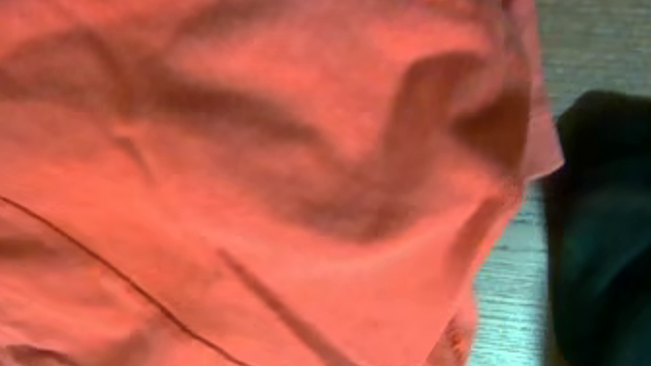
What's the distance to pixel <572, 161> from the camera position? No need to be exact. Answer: about 21 centimetres
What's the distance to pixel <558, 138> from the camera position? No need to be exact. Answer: about 21 centimetres
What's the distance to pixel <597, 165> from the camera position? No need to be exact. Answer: about 20 centimetres
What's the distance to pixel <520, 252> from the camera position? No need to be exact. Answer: about 23 centimetres
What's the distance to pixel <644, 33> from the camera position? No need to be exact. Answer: about 20 centimetres
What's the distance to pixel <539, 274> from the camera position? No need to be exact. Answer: about 23 centimetres
